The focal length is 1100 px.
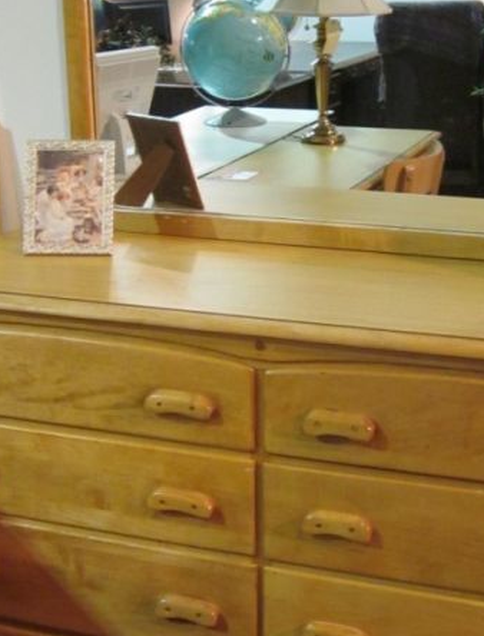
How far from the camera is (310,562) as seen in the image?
1.69 meters

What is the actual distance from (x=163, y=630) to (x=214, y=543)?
20 cm

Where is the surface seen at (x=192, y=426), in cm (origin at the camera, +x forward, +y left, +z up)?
(170, 8, -17)

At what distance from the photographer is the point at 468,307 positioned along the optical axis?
1.62 meters

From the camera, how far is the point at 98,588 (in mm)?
1851

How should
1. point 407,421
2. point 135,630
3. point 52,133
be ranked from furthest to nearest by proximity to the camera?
1. point 52,133
2. point 135,630
3. point 407,421

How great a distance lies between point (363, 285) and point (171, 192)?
0.49 meters

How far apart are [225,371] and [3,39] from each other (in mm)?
949

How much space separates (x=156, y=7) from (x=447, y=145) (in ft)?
1.96

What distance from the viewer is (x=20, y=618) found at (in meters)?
1.94

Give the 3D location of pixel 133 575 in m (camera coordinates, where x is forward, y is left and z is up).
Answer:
(1.81, 0.18, -0.42)

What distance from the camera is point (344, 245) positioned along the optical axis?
6.36 feet

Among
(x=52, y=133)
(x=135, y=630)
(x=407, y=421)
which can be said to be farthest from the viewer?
(x=52, y=133)

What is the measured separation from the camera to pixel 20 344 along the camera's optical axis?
1.78 m

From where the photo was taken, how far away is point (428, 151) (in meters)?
1.87

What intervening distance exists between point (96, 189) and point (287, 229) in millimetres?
344

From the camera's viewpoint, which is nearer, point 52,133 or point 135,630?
point 135,630

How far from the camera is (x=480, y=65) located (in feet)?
6.06

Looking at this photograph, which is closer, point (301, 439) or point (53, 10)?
point (301, 439)

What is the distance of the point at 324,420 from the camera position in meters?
1.60

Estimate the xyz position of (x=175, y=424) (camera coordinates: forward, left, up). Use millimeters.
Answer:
(1713, 103, -165)

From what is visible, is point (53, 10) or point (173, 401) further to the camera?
point (53, 10)

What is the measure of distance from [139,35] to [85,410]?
2.39ft
